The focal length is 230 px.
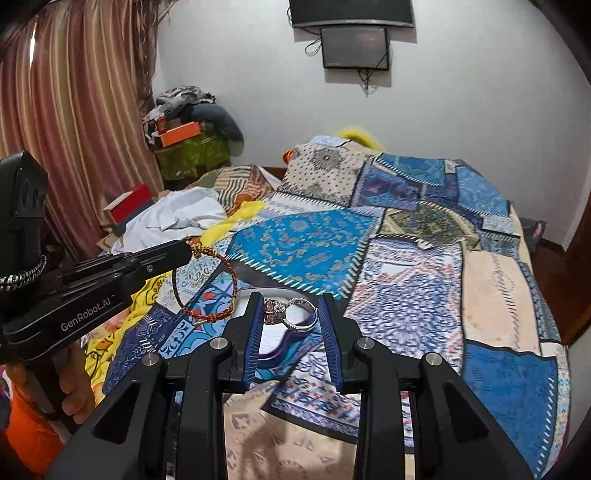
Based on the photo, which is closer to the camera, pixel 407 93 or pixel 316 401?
pixel 316 401

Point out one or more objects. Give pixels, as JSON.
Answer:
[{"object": "stone setting", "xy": [292, 314]}, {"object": "striped curtain", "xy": [74, 129]}, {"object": "bracelet", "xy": [207, 284]}, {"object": "screen", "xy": [355, 46]}]

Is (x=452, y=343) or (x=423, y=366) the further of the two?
(x=452, y=343)

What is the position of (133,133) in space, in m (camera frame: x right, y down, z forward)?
(-1.211, -0.867, 1.330)

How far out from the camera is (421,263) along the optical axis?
28.9cm

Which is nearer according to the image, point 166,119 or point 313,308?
point 313,308

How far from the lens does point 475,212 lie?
0.48 metres

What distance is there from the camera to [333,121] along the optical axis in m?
1.33

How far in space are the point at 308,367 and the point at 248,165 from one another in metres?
1.06

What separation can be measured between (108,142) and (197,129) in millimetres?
768

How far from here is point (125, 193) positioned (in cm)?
101.1

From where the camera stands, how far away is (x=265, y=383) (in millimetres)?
194

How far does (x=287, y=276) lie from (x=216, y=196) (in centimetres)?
80.1

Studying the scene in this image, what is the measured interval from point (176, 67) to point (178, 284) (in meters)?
2.11

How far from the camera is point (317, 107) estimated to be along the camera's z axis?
131.2 centimetres

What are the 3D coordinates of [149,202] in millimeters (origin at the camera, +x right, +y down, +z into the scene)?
(-746, -226, 1057)

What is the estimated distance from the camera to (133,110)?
1267 millimetres

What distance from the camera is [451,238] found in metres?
0.40
